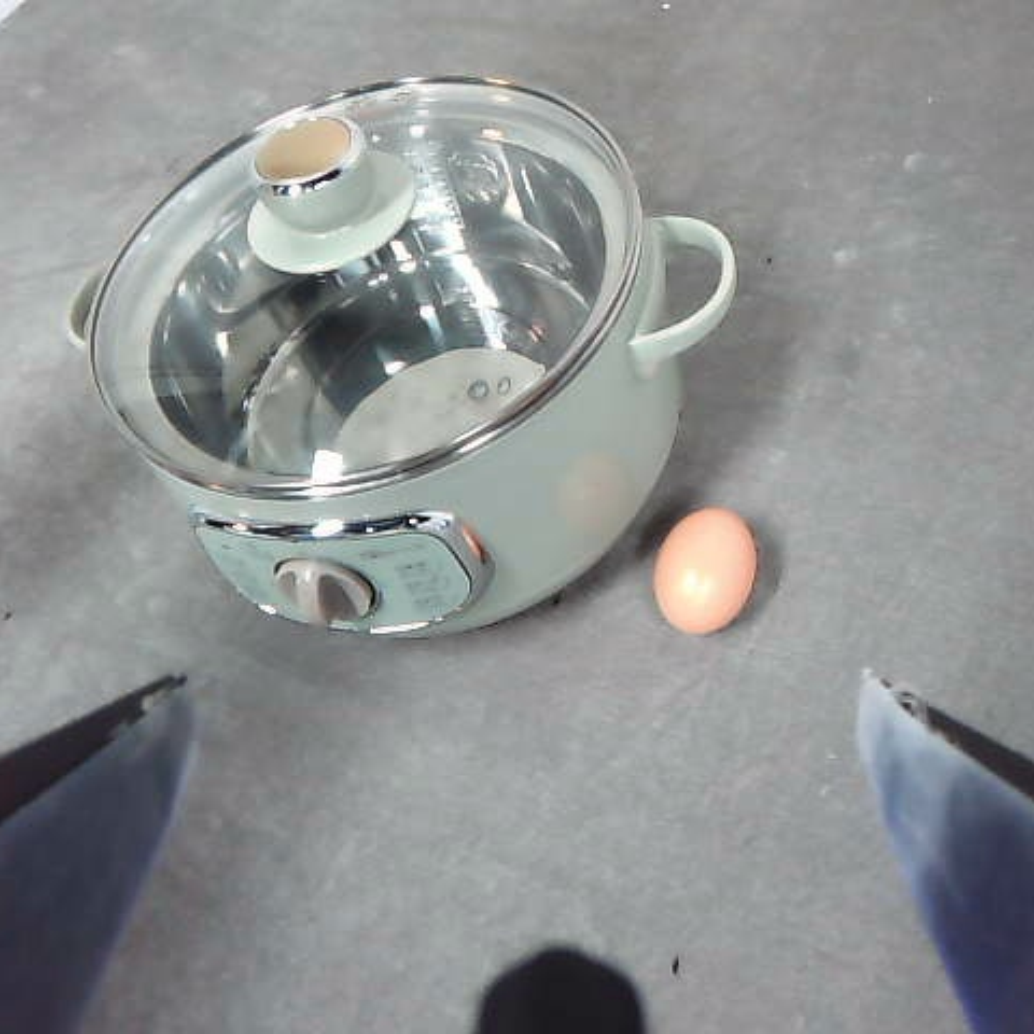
**Question:** Suppose a pointer is wrongly resting on the egg located at (x=707, y=561) instead of the lid. To fix it, should it slide right or left in the picture? Return JSON.
**Answer:** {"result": "left"}

**Question:** If a visual-servo error is the lid's pixel position minus the egg located at (x=707, y=561)'s, does the x part of that error point left or right? Return JSON.
**Answer:** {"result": "left"}

**Question:** Suppose you trimmed away the right half of the picture. Would most of the knob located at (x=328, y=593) remain? Return JSON.
**Answer:** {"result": "yes"}

**Question:** Which of the knob or the lid would a wiper moving downward from the image's top border reach sooner? Return JSON.
**Answer:** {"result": "the lid"}

**Question:** Is this statement false or true: the pot located at (x=382, y=345) is smaller than the knob in real life? Return JSON.
**Answer:** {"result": "false"}

